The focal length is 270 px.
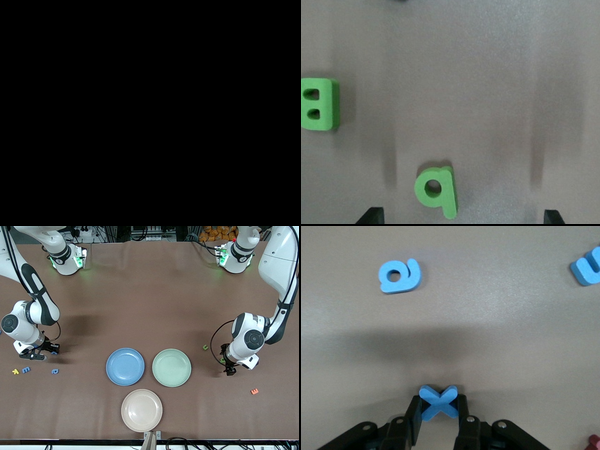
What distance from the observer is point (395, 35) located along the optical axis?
170mm

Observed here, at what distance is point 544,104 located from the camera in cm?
16.5

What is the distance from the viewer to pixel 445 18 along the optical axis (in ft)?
0.54

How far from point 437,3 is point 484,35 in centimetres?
3.4

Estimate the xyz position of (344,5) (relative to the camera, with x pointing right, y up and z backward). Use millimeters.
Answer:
(-63, 64, -171)

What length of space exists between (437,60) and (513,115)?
58mm

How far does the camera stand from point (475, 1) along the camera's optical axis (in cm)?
16.3

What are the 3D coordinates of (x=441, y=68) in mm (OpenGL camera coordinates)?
(-5, 26, -169)

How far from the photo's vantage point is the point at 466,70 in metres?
0.17

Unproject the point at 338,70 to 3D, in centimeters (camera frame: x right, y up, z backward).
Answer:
(-6.8, 2.5, -17.6)

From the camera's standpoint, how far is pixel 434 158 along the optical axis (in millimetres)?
176

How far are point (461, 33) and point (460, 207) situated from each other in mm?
111

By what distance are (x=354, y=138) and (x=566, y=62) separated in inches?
5.56

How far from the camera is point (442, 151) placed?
6.88 inches

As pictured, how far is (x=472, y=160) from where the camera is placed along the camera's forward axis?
0.17 metres

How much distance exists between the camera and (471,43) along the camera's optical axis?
0.544ft

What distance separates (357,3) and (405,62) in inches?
1.74

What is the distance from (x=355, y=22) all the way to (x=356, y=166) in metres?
0.09
